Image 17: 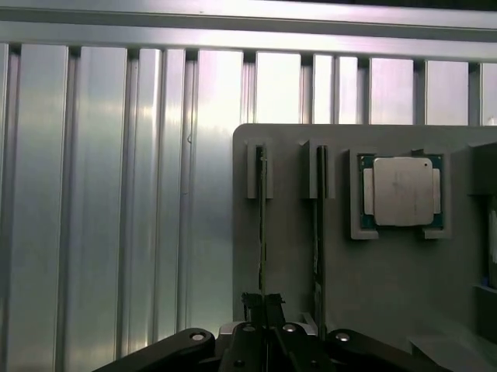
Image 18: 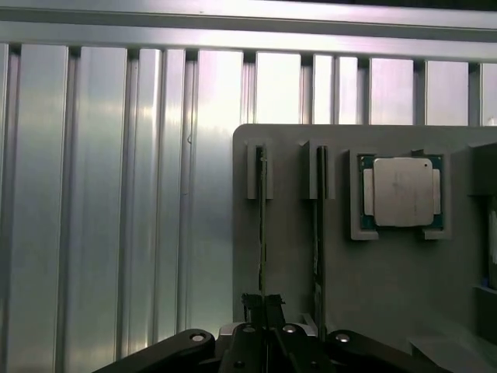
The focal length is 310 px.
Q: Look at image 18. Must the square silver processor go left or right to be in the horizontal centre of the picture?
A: left
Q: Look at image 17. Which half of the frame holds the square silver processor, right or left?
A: right
